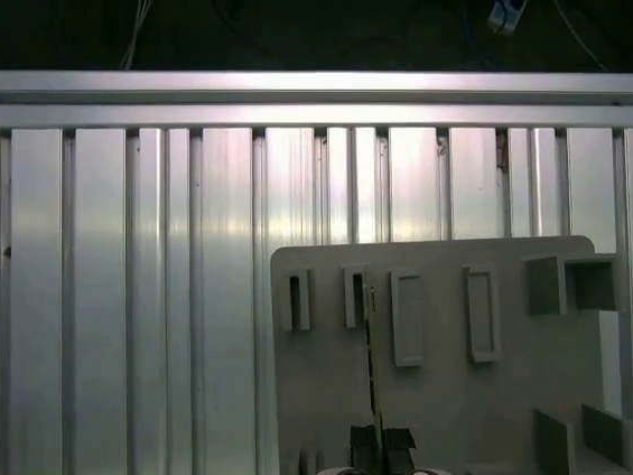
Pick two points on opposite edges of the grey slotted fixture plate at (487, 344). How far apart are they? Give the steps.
Real size ≈ 20.4 cm
Opposite edges: (277, 384), (600, 371)
Apparent size = √((600 - 277)² + (384 - 371)²) = 323 px
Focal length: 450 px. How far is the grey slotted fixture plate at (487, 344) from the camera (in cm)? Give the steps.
Distance from the camera = focal length · real size / apparent size = 450 · 20.4 / 323 = 28.4 cm
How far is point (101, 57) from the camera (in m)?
1.07
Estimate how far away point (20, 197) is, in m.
0.28
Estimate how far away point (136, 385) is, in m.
0.28
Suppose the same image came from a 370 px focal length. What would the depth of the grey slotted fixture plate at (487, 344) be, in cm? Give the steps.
Distance from the camera = focal length · real size / apparent size = 370 · 20.4 / 323 = 23.4 cm
